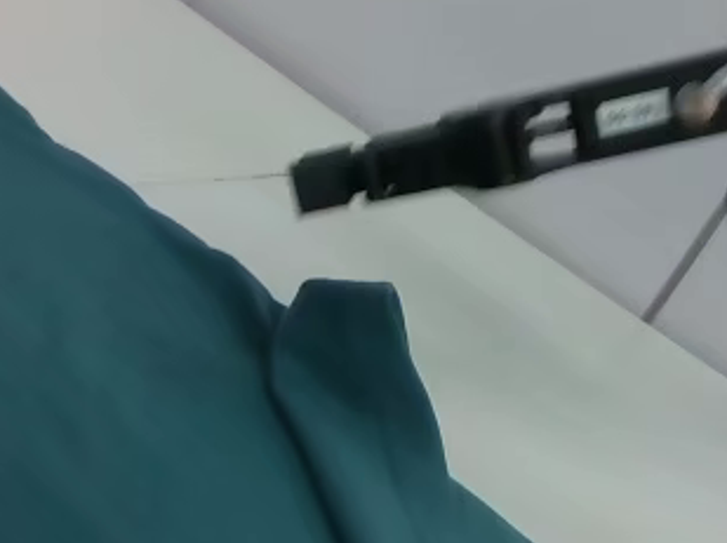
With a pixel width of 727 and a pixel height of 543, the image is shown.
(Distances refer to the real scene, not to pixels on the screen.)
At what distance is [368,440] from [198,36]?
46.6cm

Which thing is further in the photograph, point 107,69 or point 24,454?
point 107,69

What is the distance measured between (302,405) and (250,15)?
49.1 centimetres

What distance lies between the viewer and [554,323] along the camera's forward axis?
781mm

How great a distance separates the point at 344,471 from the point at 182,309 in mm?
106

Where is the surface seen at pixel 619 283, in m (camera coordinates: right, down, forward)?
(0.152, 0.008, 0.870)

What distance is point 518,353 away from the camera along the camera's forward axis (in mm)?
716

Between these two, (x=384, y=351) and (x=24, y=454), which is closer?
(x=24, y=454)

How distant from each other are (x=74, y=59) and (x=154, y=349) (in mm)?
299

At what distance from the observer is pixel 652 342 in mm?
836

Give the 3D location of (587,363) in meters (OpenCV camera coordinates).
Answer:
(0.116, 0.048, 0.754)

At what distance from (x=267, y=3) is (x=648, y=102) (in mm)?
533

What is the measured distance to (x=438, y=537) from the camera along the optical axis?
0.50 meters

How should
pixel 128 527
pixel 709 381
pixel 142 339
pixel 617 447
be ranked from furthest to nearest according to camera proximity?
pixel 709 381
pixel 617 447
pixel 142 339
pixel 128 527

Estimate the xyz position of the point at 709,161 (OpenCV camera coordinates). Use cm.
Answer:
(19.6, -6.2, 84.0)

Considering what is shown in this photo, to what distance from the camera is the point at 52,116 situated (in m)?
0.69

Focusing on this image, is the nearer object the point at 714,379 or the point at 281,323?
the point at 281,323

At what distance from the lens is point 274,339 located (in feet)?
1.86

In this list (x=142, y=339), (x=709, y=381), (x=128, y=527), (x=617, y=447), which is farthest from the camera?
(x=709, y=381)

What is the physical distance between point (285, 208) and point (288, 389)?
0.21 m

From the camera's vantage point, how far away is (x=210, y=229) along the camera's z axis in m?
0.66

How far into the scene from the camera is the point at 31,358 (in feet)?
1.57

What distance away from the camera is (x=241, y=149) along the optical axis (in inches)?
30.83
